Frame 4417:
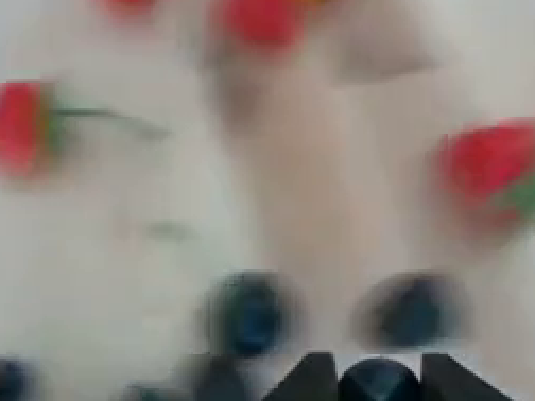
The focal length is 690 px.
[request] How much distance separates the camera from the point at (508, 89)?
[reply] About 0.240 metres.
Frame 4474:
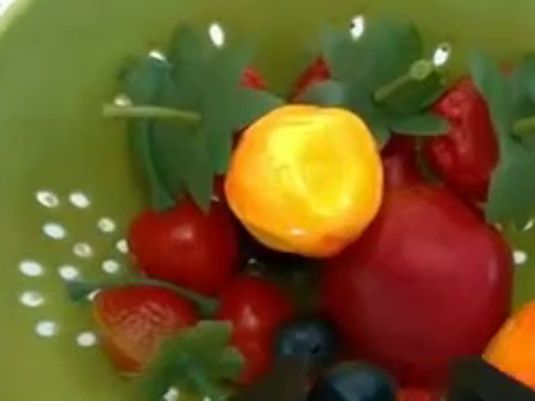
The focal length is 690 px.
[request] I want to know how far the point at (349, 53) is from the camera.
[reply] It's about 0.155 metres away.
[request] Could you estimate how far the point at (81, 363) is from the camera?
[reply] Depth: 0.148 metres.
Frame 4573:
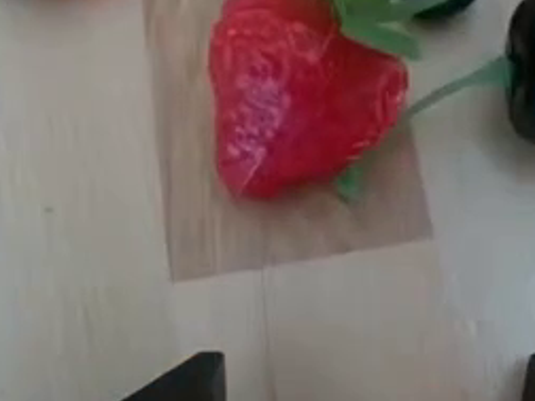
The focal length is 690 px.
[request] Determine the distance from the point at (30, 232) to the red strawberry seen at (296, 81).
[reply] My estimate is 0.057 metres.
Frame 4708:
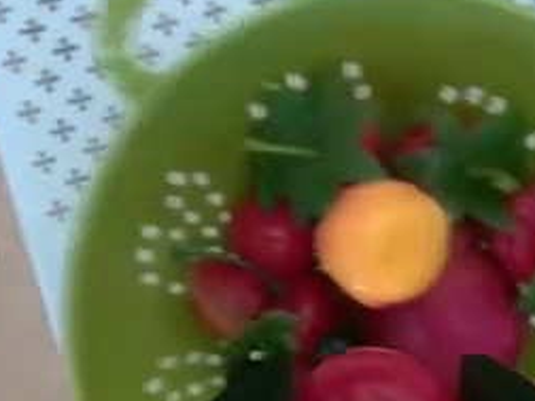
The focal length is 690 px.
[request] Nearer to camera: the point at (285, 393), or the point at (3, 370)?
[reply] That's the point at (285, 393).
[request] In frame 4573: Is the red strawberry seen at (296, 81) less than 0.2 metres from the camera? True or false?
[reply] true
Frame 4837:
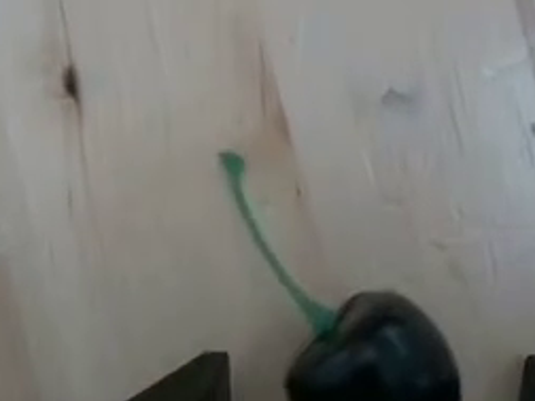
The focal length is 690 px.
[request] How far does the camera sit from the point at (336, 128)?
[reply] It's about 0.112 metres away.
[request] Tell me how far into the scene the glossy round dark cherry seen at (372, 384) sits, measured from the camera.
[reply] The camera is 0.100 metres from the glossy round dark cherry seen at (372, 384).
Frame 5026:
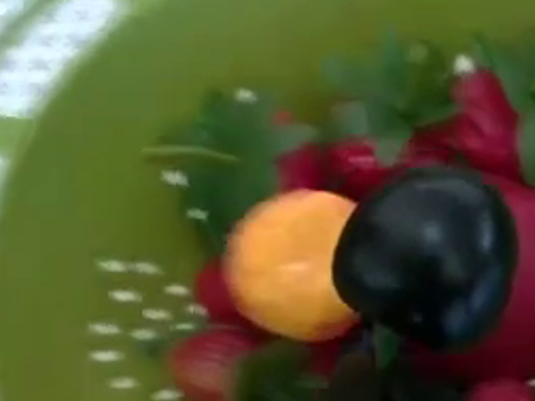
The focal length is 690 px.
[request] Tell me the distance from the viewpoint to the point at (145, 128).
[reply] 0.161 metres.
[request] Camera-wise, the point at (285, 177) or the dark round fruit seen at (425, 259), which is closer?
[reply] The dark round fruit seen at (425, 259) sits closer.
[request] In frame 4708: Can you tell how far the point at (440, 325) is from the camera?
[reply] 0.172 metres or so.
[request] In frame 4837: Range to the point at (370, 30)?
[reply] It's about 0.113 metres away.
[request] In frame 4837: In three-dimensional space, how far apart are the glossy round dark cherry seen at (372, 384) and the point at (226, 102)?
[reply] 0.051 metres or so.
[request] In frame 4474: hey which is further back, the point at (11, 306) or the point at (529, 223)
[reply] The farther one is the point at (529, 223).
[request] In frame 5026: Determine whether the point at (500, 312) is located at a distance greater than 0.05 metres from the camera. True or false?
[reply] true
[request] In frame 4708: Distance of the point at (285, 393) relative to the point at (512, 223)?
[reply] It's about 0.105 metres.
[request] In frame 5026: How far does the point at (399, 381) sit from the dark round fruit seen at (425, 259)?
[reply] It's about 0.018 metres.
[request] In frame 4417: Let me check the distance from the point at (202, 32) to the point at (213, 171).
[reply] ~0.049 metres
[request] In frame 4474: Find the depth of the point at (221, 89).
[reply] The point at (221, 89) sits about 0.150 metres away.
